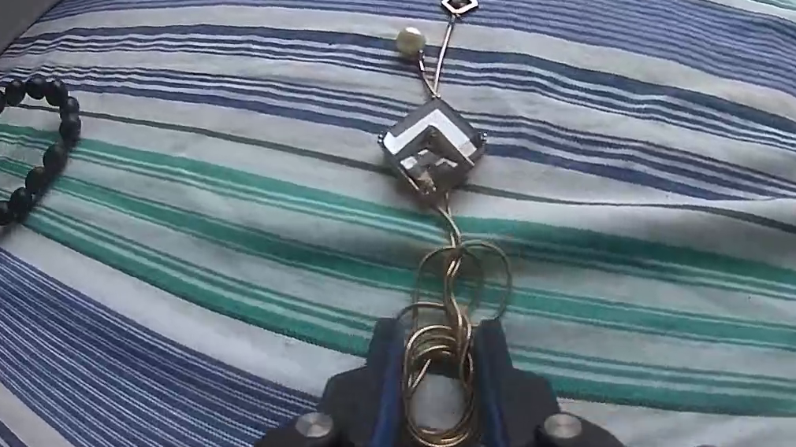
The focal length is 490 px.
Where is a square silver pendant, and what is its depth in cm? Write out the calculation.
Position in the image: (432, 145)
Edges: (401, 175), (466, 121)
Span in the image = √((466 − 401)² + (175 − 121)²) = 85 px
Actual span ≈ 2.7 cm
Depth = focal length × actual span ÷ span in the image = 490 × 2.7 ÷ 85 = 15.6 cm
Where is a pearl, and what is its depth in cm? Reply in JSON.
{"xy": [410, 42], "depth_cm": 18.0}
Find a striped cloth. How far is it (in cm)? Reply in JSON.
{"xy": [773, 187], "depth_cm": 14.1}
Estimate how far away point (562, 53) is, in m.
0.176
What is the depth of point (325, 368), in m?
0.126
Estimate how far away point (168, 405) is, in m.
0.123
